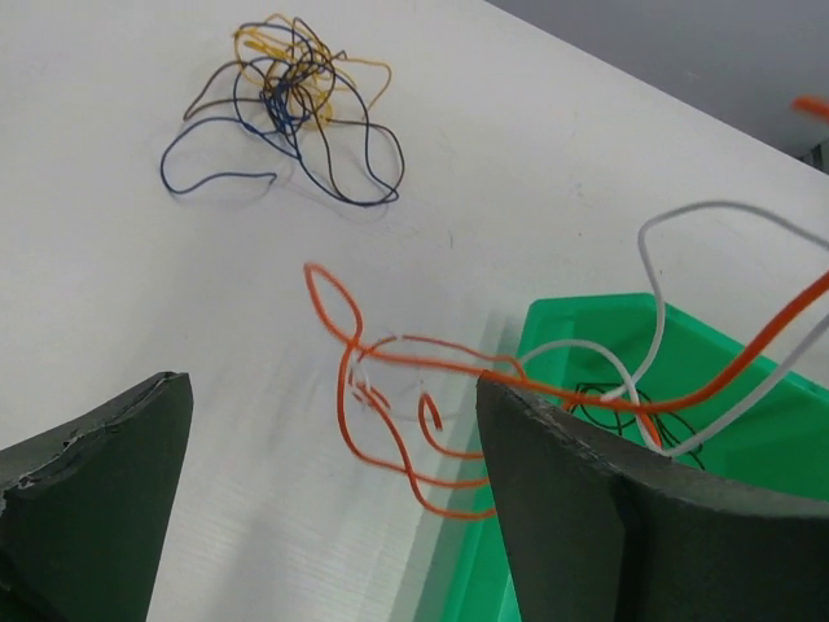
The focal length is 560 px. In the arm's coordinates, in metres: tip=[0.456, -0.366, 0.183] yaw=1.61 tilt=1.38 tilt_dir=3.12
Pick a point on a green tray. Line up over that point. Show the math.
Green tray: pixel (793, 450)
Spot straight below the gripper: (254, 495)
Offset right in the picture ≈ 0.304 m
Offset up in the picture ≈ 0.030 m
Picture right, in the arm's axes = (cos(yaw), sin(yaw)) = (cos(1.61), sin(1.61)) = (-0.039, 0.999)
Picture up, in the arm's axes = (-sin(yaw), cos(yaw)) = (-0.999, -0.039)
Move = offset right · picture right + offset up · picture up = 0.304 · (-0.039, 0.999) + 0.030 · (-0.999, -0.039) = (-0.042, 0.303) m
Target = tip + move = (0.456, -0.366) + (-0.042, 0.303) = (0.414, -0.063) m
Length of the move = √((-0.042)² + 0.303²) = 0.306 m
Lined up already (within 0.02 m)? 0.306 ≥ 0.02, so no
